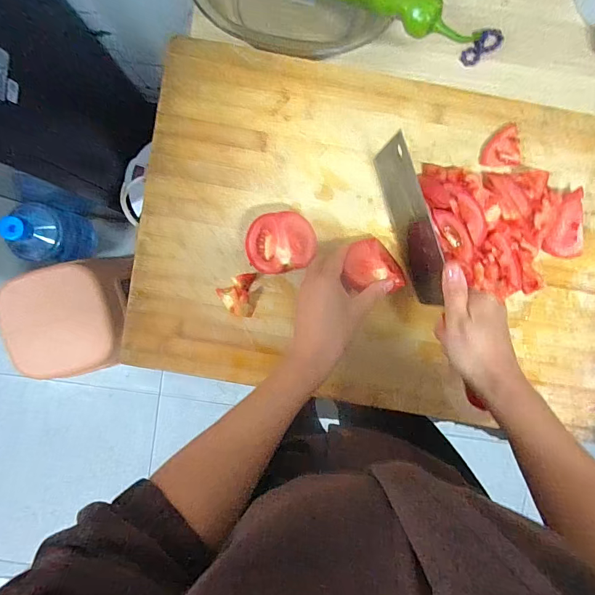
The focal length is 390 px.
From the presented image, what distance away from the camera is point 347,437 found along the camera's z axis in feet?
1.224

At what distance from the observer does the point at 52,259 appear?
1.040 metres

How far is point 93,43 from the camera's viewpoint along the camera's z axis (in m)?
0.833

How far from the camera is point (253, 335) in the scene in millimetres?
436

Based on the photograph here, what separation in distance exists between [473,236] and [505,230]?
0.127 feet

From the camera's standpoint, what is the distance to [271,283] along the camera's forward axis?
0.430 meters

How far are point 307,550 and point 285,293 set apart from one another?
0.294 m

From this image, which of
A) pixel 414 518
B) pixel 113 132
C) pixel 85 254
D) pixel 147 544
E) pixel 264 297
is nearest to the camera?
pixel 414 518

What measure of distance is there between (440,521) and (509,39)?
1.696 feet

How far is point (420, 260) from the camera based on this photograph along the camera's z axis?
0.425 meters

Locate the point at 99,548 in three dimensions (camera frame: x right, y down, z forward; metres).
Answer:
(-0.109, 0.138, 0.212)

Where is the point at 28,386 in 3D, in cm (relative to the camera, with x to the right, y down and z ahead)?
(-85.2, 28.1, 122.1)

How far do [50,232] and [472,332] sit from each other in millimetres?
1068

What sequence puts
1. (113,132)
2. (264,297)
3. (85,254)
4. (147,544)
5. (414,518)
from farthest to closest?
(85,254) > (113,132) > (264,297) > (147,544) > (414,518)

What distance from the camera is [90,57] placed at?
845mm

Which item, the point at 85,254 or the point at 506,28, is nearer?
the point at 506,28

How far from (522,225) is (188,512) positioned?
1.365 ft

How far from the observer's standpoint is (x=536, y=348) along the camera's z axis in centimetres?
44.2

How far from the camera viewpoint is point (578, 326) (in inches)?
17.28

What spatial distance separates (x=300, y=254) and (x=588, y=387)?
1.202ft

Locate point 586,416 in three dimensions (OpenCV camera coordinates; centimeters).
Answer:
(33.4, 13.7, 44.8)

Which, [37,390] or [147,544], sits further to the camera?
[37,390]

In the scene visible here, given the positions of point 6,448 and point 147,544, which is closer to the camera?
point 147,544
